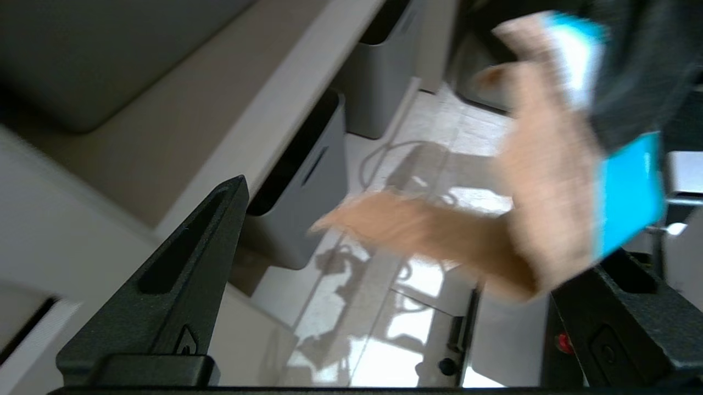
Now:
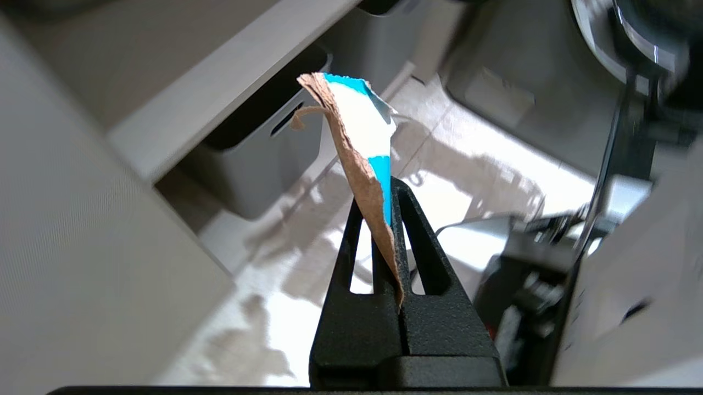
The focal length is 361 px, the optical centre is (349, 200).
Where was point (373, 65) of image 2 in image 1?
[381, 93]
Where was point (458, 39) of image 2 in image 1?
[459, 44]
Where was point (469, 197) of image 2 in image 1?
[509, 200]
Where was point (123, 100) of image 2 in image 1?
[163, 190]
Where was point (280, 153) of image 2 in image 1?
[314, 199]
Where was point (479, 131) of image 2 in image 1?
[501, 127]
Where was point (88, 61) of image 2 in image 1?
[124, 162]
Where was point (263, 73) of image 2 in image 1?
[285, 132]
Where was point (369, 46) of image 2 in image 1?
[375, 75]
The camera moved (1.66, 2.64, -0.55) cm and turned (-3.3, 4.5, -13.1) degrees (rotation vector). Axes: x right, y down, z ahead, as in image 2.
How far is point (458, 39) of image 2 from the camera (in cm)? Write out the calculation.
Match in image 1: (459, 44)
Lens distortion: small
Corrected for the turn = (459, 44) rotated by (3.3, -4.5, 13.1) degrees = (466, 49)
Disparity in y = 49 − 39 = 10 px
Pixels from centre = 49 − 200 = -151 px
Depth = (focal length × move down − pixels from centre × move ahead) / disparity = (361 × 2.64 − (-151) × (-0.55)) / 10 = (953.04 − 83.05) / 10 = 869.99 / 10 = 87.0 cm
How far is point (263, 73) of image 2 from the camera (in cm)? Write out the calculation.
Match in image 1: (285, 132)
Lens distortion: small
Corrected for the turn = (285, 132) rotated by (3.3, -4.5, 13.1) degrees = (275, 93)
Disparity in y = 93 − 73 = 20 px
Pixels from centre = 93 − 200 = -107 px
Depth = (focal length × move down − pixels from centre × move ahead) / disparity = (361 × 2.64 − (-107) × (-0.55)) / 20 = (953.04 − 58.85) / 20 = 894.19 / 20 = 44.7 cm
